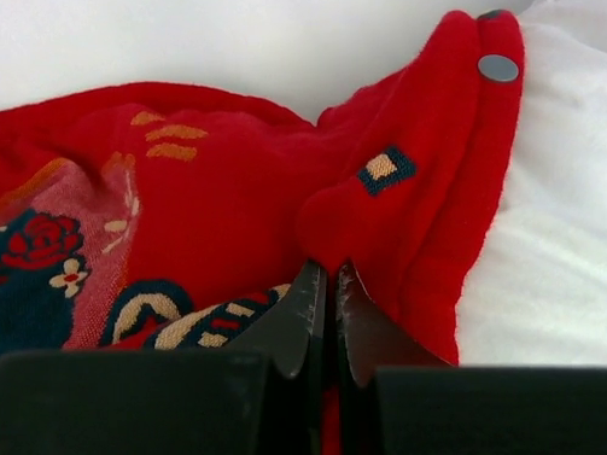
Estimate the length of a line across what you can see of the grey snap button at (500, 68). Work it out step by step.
True size: about 1.4 cm
Edge pixels: (479, 68), (518, 68)
Size in the image = 518 - 479 = 39 px
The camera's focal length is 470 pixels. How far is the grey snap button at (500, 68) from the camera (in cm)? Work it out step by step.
Depth = focal length * true size / size in the image = 470 * 1.4 / 39 = 16.9 cm
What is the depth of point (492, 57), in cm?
16.8
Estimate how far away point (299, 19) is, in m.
0.316
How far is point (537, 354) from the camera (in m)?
0.147
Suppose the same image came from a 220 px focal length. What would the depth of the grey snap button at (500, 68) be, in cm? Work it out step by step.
Depth = focal length * true size / size in the image = 220 * 1.4 / 39 = 7.9 cm
